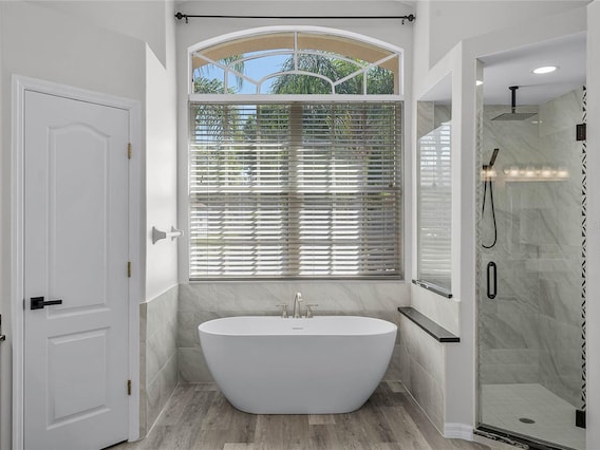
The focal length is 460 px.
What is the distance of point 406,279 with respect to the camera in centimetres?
386

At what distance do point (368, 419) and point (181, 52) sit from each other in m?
3.15

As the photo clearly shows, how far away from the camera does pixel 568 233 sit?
3307 mm

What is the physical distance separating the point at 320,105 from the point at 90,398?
2746 millimetres

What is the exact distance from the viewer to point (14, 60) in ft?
7.58

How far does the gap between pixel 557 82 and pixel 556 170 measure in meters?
0.62

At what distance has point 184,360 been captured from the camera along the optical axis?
377 cm

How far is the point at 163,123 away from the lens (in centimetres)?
331

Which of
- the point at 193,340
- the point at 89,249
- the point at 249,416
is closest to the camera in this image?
the point at 89,249

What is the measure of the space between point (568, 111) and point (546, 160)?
37 cm

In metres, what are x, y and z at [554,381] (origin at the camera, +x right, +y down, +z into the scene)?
(1.83, 1.13, 3.37)

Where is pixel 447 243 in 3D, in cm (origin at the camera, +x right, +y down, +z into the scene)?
(97, 12, 308)

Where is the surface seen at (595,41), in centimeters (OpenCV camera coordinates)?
(138, -86, 218)

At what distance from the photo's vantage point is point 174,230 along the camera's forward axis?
342 cm

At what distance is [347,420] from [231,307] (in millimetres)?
1292

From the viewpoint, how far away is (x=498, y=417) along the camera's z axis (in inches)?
113

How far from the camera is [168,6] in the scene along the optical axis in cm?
351

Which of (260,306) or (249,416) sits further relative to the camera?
(260,306)

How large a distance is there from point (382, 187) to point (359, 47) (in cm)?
123

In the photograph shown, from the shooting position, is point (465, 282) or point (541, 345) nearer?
point (465, 282)

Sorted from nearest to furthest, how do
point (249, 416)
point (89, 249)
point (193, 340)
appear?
1. point (89, 249)
2. point (249, 416)
3. point (193, 340)

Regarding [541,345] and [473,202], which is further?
[541,345]

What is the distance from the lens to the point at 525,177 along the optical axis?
3.47 meters
